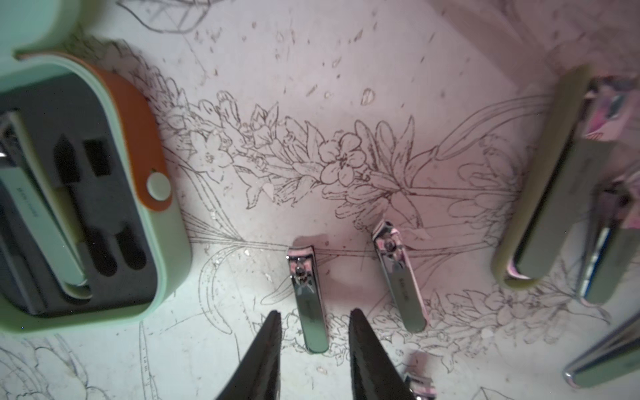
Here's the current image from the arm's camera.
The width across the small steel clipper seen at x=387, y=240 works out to 0.5 inches.
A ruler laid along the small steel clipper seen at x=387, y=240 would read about 2.2 inches.
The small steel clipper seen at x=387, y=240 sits 3.7 inches from the camera.
